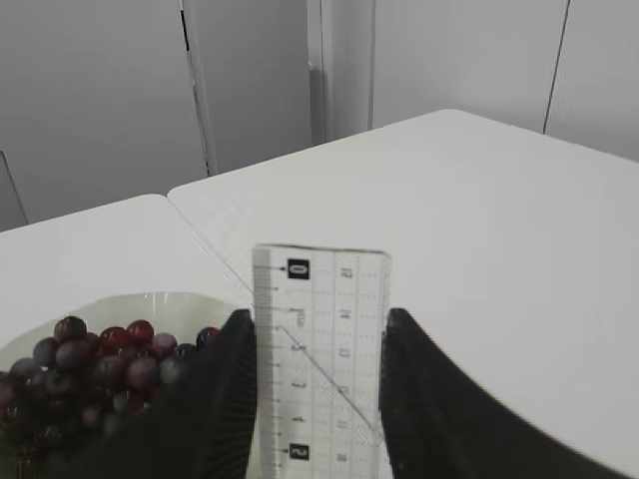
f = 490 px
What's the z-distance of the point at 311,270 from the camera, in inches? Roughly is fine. Depth: 4 in.
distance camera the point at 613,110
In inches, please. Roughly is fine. Depth: 32 in.
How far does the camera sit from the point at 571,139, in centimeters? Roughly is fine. About 89 cm from the camera.
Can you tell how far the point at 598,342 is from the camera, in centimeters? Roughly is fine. Maybe 43 cm.
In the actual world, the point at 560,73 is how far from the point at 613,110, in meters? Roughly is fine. Close to 0.11 m.
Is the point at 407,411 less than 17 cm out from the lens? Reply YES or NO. YES.
